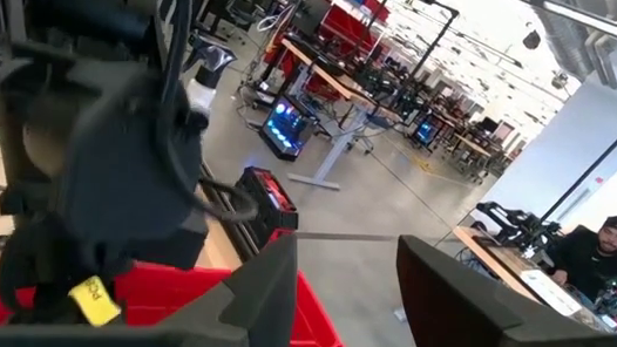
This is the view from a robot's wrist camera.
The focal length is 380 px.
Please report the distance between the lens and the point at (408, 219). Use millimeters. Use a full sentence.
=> In camera coordinates, the point at (408, 219) has a depth of 4198 millimeters.
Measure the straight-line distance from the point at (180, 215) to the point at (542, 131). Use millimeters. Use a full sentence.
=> A string stretched from the point at (180, 215) to the point at (542, 131) would measure 5068 millimeters.
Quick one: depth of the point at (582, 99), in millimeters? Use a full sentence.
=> Looking through the camera, the point at (582, 99) is about 4153 millimeters away.
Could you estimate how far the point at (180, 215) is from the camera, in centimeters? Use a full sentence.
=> Along the camera's viewing axis, the point at (180, 215) is 19.0 centimeters out.
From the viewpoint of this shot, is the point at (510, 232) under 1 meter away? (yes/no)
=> no
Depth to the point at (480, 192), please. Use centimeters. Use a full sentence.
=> Seen from the camera, the point at (480, 192) lies at a depth of 537.6 centimeters.
